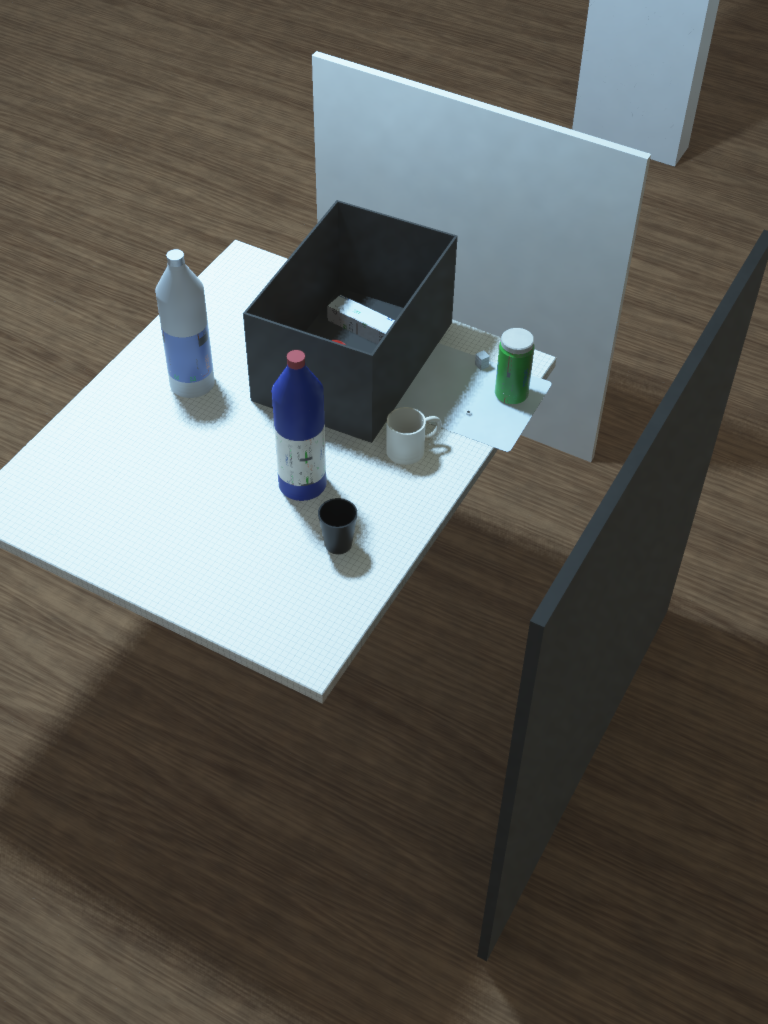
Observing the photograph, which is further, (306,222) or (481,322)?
(306,222)

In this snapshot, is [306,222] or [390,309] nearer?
[390,309]

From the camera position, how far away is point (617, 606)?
2248mm

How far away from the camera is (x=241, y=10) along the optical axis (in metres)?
4.79

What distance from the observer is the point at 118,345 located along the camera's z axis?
361.1 cm

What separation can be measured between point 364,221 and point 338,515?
661 millimetres

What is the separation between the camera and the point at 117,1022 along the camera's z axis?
2.42m

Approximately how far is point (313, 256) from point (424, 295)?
26.0 cm

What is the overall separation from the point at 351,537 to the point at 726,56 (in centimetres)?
309.3

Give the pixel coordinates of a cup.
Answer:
(338, 524)

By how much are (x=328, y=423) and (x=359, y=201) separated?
0.84 m

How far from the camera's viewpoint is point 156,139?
13.954 ft

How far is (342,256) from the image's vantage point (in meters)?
2.73

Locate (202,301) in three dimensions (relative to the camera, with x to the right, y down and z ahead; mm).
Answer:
(-331, -384, 2433)

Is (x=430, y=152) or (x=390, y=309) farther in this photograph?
(x=430, y=152)

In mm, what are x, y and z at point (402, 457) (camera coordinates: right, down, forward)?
(34, -100, 2453)

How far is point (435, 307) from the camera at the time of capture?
2587 millimetres

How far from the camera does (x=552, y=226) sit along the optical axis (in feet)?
9.54
